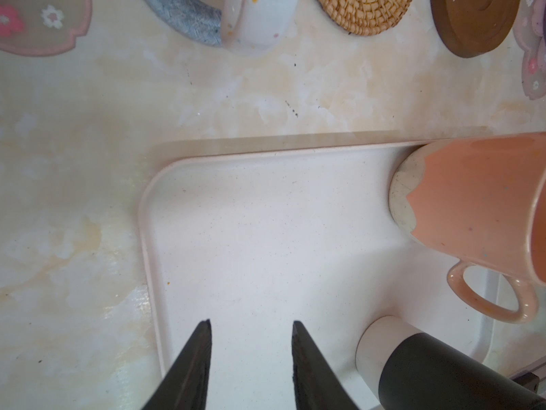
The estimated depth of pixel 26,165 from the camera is 11.3 cm.
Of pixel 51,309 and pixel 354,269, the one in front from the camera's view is pixel 51,309.
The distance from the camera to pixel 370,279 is 23.1 cm.
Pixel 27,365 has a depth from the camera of 12.6 cm.
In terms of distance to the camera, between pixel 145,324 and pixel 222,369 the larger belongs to pixel 222,369.
